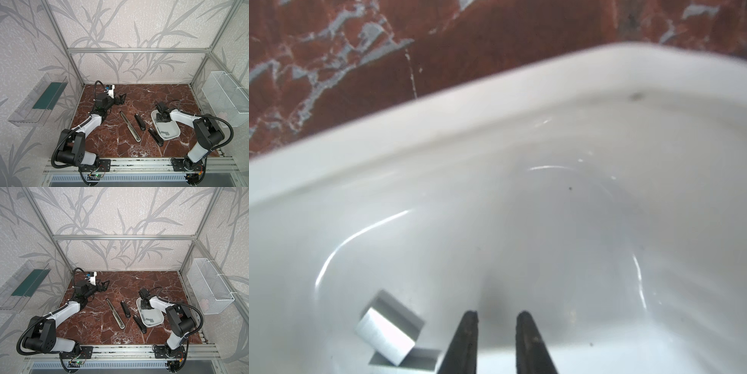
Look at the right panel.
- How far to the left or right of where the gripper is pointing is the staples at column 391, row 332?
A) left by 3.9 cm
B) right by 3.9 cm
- A
